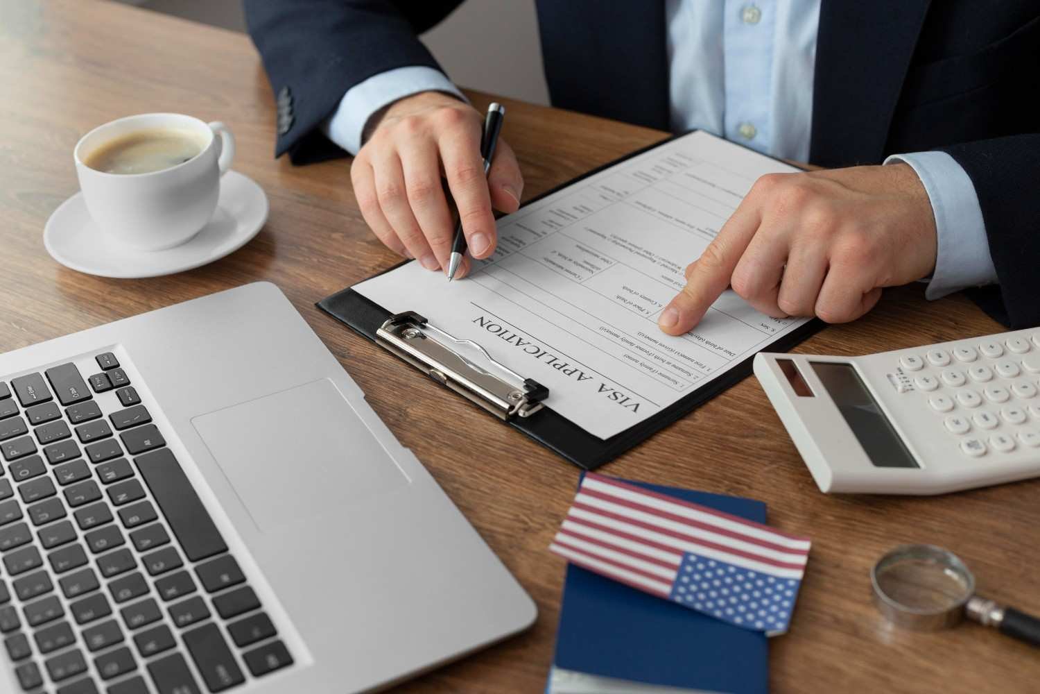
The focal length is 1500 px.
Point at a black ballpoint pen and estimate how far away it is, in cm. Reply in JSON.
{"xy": [488, 156], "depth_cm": 98.4}
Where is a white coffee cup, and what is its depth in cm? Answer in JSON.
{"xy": [158, 191], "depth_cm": 91.7}
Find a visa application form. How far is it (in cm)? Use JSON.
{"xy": [607, 284], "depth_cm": 91.8}
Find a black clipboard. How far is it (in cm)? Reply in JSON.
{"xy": [546, 416], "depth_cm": 82.1}
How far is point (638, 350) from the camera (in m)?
0.865
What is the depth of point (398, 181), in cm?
96.8
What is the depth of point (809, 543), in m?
0.743
